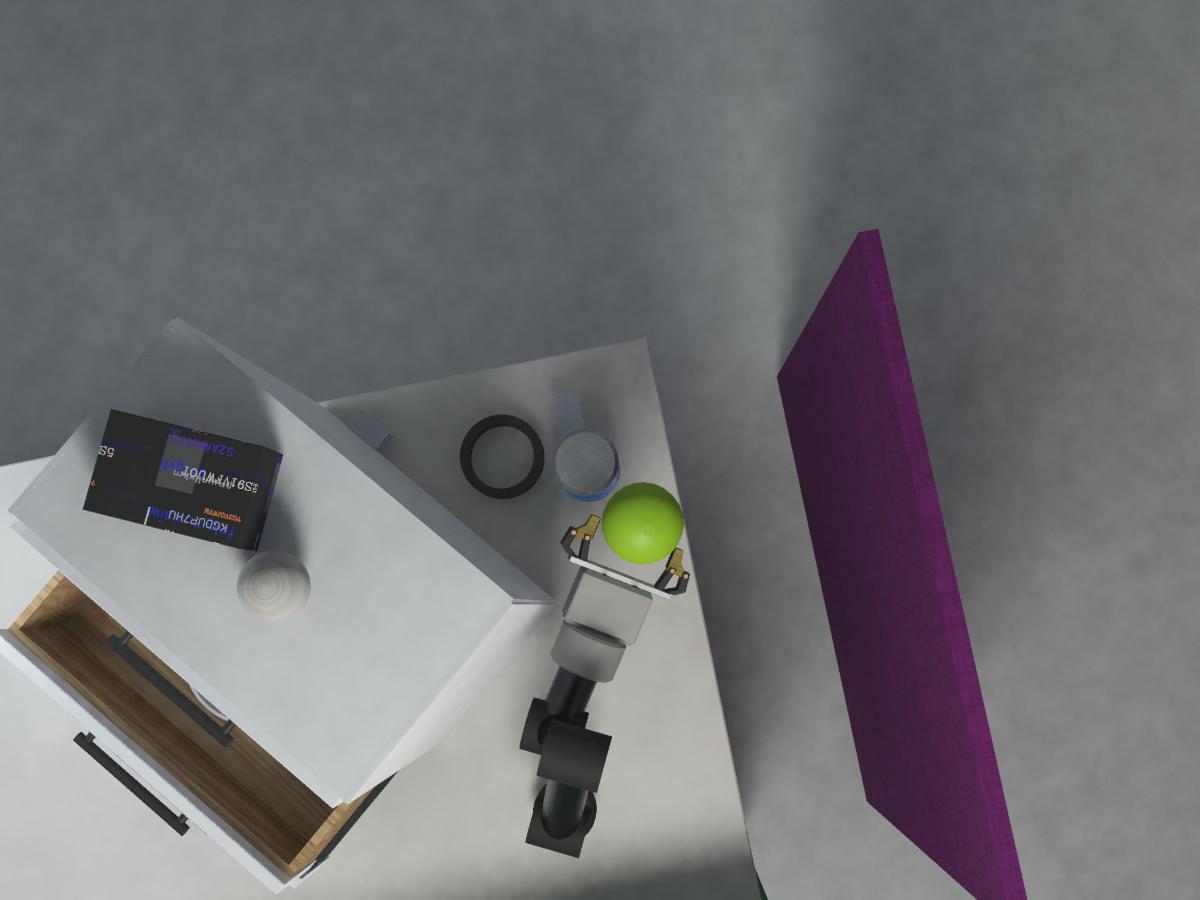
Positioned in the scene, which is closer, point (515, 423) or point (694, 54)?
point (515, 423)

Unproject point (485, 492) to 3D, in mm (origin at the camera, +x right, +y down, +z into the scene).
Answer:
(-134, 50, 1745)

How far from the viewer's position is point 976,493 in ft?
7.90

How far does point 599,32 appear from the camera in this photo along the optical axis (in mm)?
2506

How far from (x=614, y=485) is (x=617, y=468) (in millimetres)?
72

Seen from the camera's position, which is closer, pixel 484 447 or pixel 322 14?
pixel 484 447

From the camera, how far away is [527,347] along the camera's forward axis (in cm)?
245.4

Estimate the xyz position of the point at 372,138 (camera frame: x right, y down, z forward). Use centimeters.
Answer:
(-38.0, -52.0, 249.9)

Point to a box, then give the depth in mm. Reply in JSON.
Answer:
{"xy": [183, 480], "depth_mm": 1153}

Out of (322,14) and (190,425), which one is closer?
(190,425)

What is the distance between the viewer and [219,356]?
1.22 m

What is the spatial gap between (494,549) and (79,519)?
0.63 meters

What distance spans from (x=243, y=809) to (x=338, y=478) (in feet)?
1.25

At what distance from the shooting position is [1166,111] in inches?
96.93

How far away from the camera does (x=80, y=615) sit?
4.859 ft

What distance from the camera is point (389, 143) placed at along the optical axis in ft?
8.19

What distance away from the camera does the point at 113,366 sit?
2472 millimetres

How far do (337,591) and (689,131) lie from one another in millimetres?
1480
